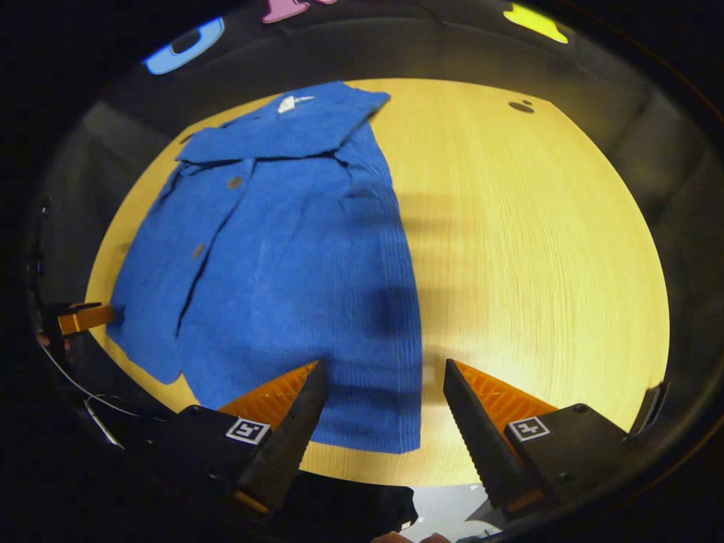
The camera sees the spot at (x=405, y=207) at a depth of 220 mm.
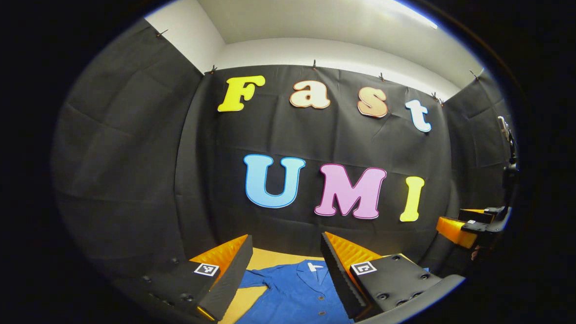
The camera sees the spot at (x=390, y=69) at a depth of 813 mm.
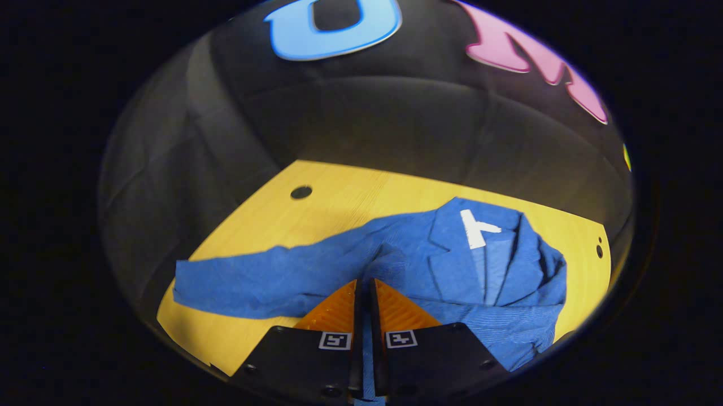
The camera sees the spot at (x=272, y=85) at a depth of 312 mm.
